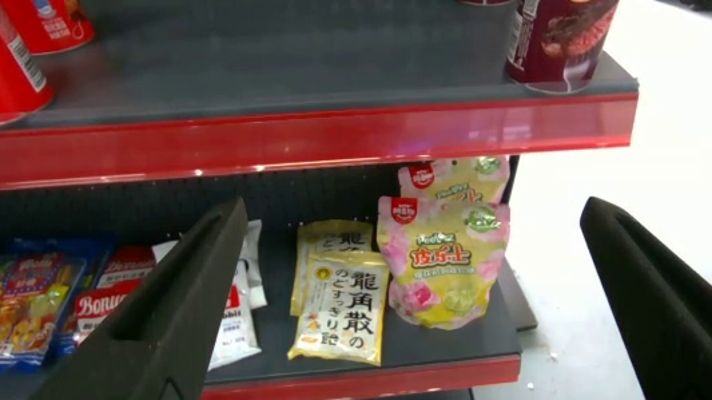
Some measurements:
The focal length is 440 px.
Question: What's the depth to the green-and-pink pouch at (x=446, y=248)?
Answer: About 23.7 inches from the camera.

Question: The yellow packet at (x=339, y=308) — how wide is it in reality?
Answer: 4.8 inches, roughly.

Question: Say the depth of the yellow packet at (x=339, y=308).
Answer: It's roughly 26.8 inches from the lens.

